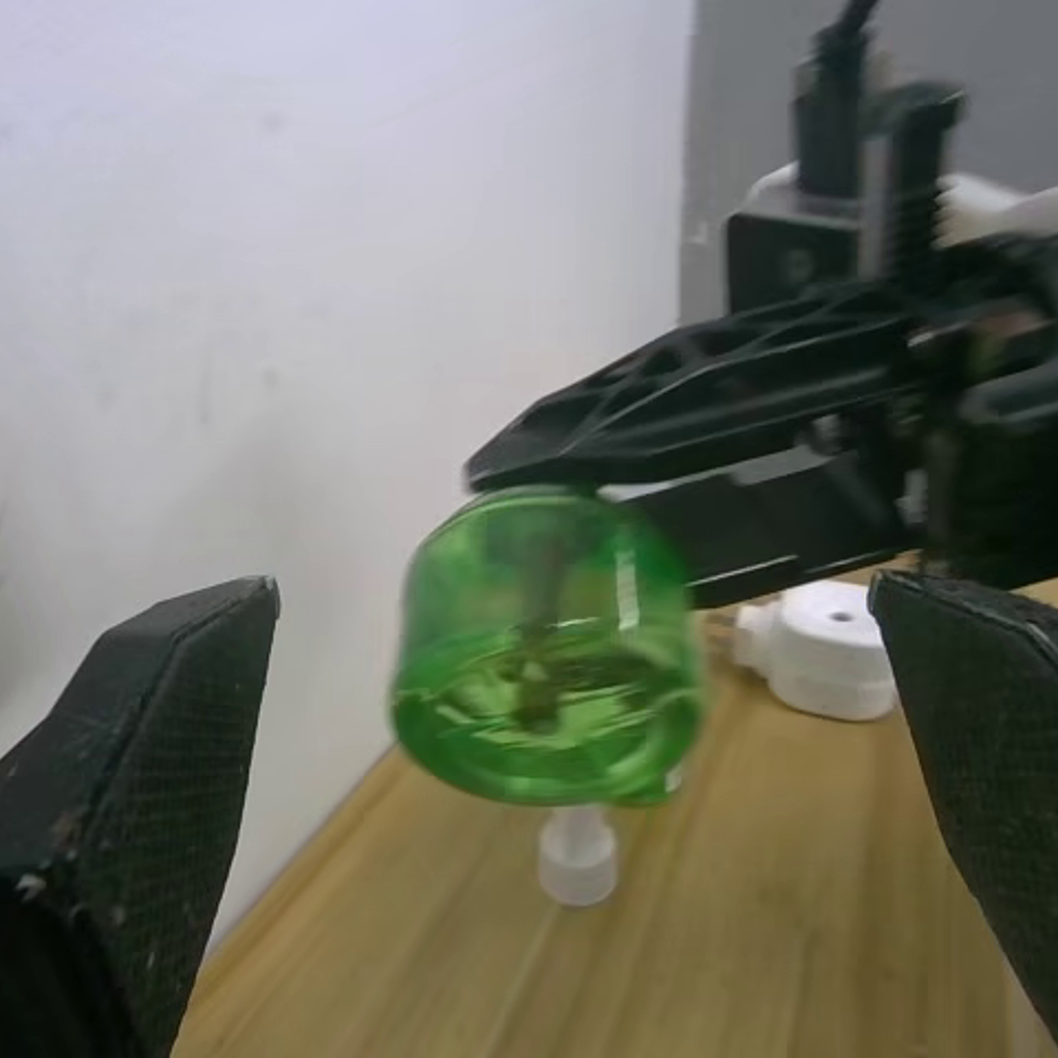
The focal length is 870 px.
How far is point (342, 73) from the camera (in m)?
0.282
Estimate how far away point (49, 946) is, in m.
0.057
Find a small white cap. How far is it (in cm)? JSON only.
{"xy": [596, 838], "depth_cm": 30.2}
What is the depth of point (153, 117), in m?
0.217
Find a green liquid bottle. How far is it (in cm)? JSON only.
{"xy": [545, 688], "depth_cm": 12.3}
